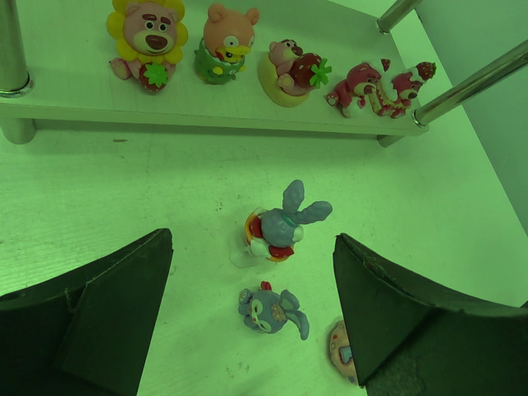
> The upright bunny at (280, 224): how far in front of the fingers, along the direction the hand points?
Counting only the direction the gripper points, the upright bunny at (280, 224) is ahead of the jaw tips by 72 mm.
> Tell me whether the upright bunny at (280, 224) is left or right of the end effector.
Compared with the jaws, the upright bunny at (280, 224) is off to the right.
